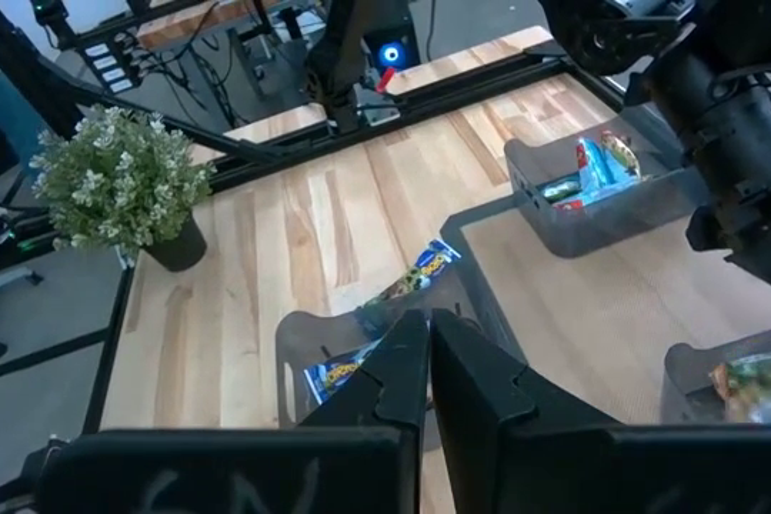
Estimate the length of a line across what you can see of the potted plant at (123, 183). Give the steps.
Actual size ≈ 16.1 cm
Edges: (110, 245), (139, 113)
Size in the image = √((139 − 110)² + (245 − 113)²) = 135 px
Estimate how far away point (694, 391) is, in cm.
35.9
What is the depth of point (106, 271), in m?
2.05
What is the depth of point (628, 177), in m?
0.50
